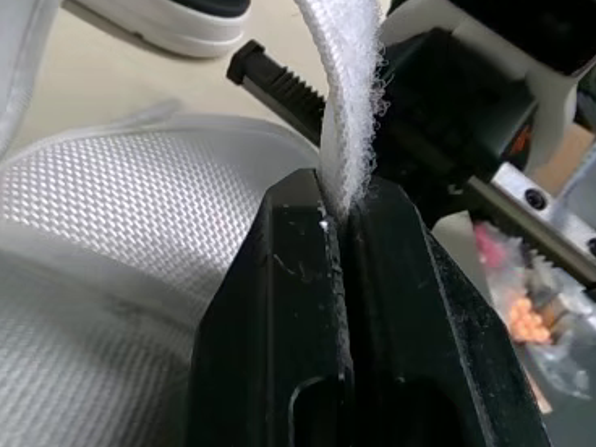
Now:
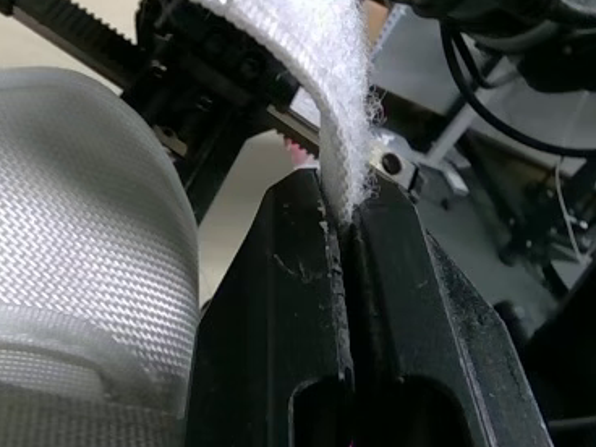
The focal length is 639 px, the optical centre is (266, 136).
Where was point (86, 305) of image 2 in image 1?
hidden
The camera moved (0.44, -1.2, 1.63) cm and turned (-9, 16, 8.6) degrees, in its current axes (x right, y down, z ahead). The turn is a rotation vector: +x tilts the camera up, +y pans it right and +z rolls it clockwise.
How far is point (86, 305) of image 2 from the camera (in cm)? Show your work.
Match in image 1: hidden, so can't triangulate
Depth ~ 8.8 cm
